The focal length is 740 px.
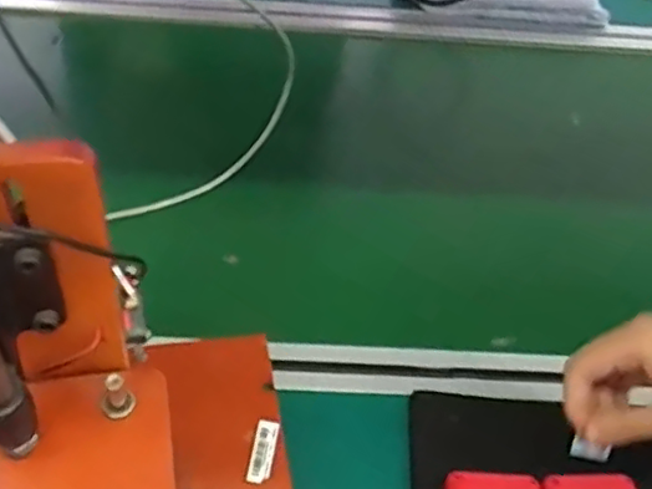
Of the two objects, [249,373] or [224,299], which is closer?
[249,373]

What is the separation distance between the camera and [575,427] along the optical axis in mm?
444

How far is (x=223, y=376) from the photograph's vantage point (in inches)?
17.90

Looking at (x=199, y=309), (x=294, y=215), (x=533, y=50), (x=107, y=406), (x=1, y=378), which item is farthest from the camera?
(x=533, y=50)

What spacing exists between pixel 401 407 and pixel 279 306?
0.687 ft

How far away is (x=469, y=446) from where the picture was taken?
1.681 feet

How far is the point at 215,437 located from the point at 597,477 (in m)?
0.254

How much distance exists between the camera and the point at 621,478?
49.4 cm

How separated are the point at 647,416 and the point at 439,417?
0.480 ft

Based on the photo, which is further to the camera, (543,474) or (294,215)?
(294,215)

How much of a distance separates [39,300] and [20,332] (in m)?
0.023

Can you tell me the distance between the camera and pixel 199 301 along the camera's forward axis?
0.688 m

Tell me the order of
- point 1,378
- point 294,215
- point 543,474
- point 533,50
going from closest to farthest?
point 1,378 < point 543,474 < point 294,215 < point 533,50

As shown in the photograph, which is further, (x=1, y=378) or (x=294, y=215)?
(x=294, y=215)

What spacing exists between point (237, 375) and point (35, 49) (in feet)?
1.546

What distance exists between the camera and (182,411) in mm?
434

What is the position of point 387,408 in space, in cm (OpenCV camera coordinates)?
(4.4, 11.9, 53.1)

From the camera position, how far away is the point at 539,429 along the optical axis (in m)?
0.523

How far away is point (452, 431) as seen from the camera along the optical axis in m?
0.521

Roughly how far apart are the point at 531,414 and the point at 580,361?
3.83 inches

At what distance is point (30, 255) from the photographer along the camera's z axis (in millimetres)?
263

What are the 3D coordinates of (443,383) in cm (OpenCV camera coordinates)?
(8.7, 10.4, 55.1)

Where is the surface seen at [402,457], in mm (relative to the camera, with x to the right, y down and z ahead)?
(52, 146, 504)
